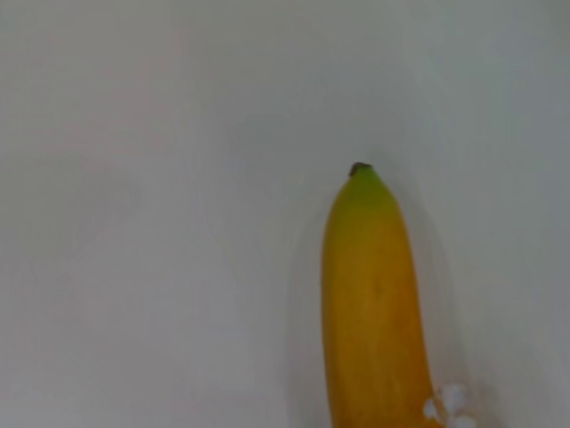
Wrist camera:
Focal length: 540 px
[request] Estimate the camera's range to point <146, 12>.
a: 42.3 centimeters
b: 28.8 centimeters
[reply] b: 28.8 centimeters
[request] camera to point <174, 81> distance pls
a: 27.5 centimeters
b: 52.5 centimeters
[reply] a: 27.5 centimeters
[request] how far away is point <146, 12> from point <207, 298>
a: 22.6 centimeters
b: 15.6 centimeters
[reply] b: 15.6 centimeters
